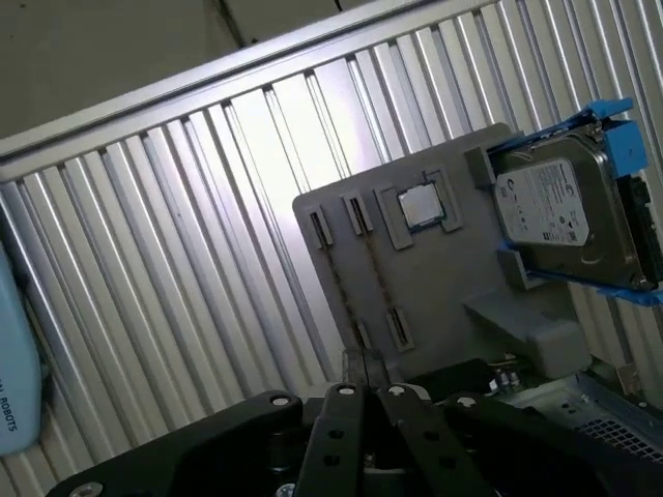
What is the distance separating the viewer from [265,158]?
14.33 inches

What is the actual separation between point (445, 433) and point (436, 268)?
0.288 m

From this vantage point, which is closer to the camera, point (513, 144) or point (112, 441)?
point (513, 144)

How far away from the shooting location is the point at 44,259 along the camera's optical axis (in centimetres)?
36.7

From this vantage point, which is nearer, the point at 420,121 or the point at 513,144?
the point at 513,144

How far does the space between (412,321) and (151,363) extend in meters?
0.245

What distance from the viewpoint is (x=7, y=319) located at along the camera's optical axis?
34.3 centimetres

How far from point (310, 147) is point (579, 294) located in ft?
0.939

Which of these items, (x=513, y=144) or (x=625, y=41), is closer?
(x=513, y=144)

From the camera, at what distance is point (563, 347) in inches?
9.41

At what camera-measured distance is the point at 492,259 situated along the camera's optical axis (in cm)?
36.9

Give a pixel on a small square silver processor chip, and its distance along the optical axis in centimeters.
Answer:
[422,205], 35.2 centimeters

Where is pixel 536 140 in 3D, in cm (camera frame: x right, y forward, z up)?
(13.7, 27.4, 7.6)

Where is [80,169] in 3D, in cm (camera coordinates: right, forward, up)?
(-22.4, 36.0, 7.5)

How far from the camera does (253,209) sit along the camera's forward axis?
0.368 m

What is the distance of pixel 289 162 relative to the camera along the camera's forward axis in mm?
366

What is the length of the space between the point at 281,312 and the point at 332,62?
228 mm

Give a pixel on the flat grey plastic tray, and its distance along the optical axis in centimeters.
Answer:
(445, 281), 37.0 centimeters

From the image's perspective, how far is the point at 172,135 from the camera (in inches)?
14.18
